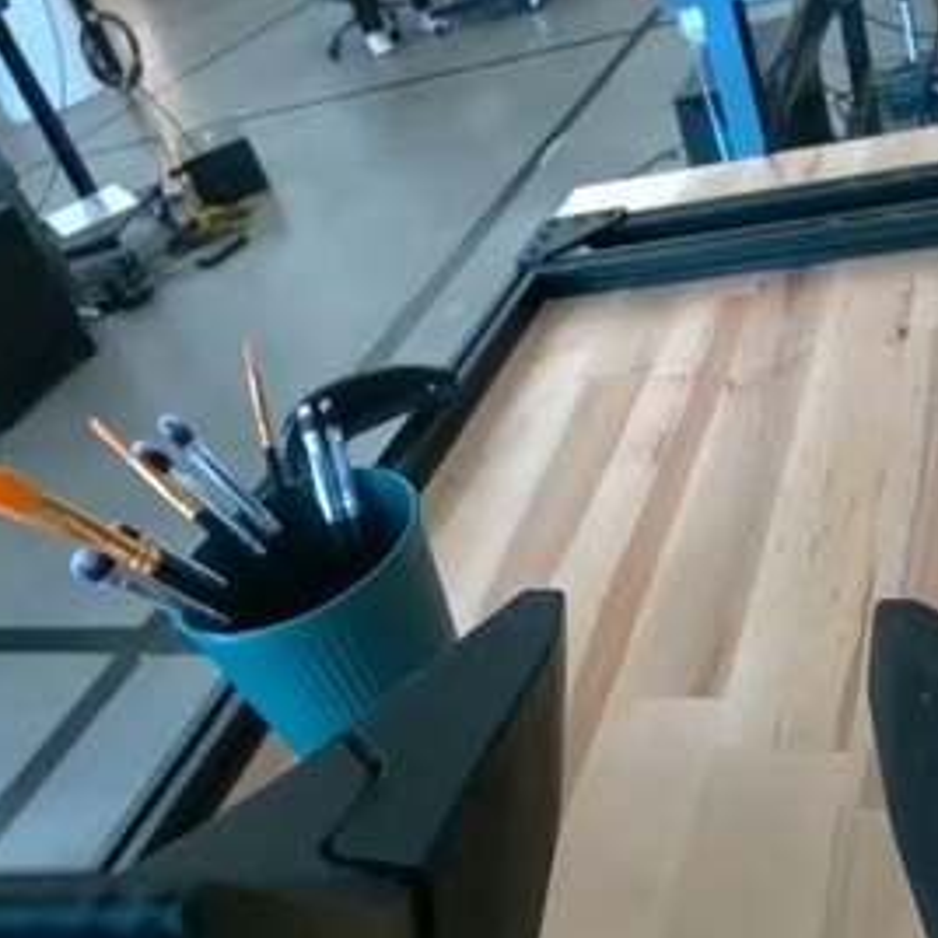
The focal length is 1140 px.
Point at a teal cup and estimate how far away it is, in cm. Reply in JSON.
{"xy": [316, 663], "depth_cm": 33.1}
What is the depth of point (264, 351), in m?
3.064
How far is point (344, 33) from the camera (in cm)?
547.7
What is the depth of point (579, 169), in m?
3.562
